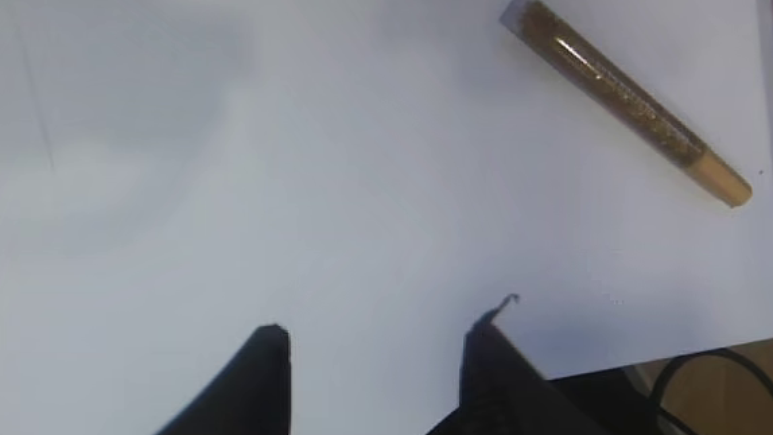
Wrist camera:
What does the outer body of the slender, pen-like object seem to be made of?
It seems to be made of transparent plastic.
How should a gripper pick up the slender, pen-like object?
The gripper should close gently across its narrow body near the middle, so that it neither rolls away nor is crushed.
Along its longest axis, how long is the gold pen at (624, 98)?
Roughly 136 millimeters
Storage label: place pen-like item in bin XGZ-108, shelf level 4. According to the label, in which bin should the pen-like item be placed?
Bin XGZ-108.
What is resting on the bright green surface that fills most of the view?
The surface is white rather than bright green, and a slender, pen-like object with a golden-brown appearance rests on it.
